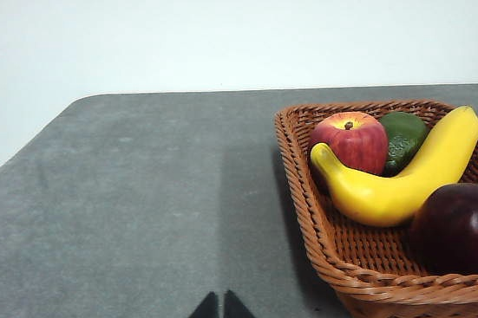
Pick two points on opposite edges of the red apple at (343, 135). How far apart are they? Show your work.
True span ≈ 6.5 cm
Edge pixels: (315, 126), (388, 150)
Apparent span = √((388 - 315)² + (150 - 126)²) = 77 px
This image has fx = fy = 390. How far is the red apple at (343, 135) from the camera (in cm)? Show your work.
Distance = focal length × true span / apparent span = 390 × 6.5 / 77 = 32.9 cm
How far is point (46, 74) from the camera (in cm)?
68.7
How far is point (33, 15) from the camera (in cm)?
63.6
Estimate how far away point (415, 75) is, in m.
0.69
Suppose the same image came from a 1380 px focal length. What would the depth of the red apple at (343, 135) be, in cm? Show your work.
Distance = focal length × true span / apparent span = 1380 × 6.5 / 77 = 116.5 cm
